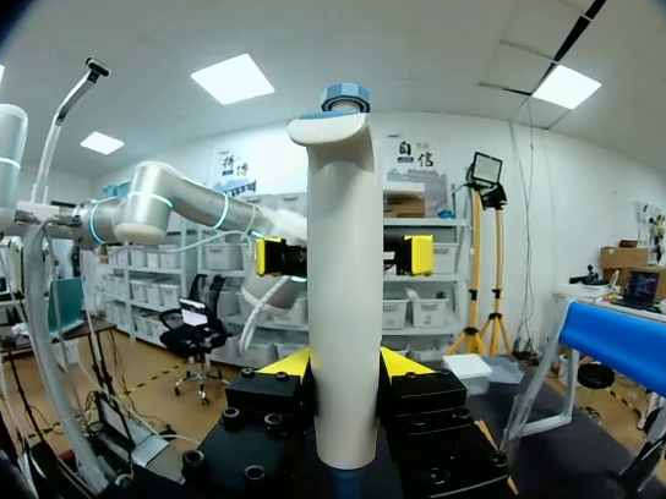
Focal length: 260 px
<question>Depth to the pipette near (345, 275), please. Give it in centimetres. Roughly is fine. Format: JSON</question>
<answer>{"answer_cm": 8}</answer>
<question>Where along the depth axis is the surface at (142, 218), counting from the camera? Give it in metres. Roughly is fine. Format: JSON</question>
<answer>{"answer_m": 0.43}</answer>
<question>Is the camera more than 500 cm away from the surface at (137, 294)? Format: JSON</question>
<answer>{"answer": false}</answer>
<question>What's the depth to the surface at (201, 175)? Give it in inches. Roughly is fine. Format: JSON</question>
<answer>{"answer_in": 113}</answer>
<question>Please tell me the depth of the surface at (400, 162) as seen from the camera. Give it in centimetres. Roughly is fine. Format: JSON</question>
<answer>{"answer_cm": 240}</answer>
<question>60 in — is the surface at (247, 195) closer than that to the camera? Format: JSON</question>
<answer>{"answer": false}</answer>
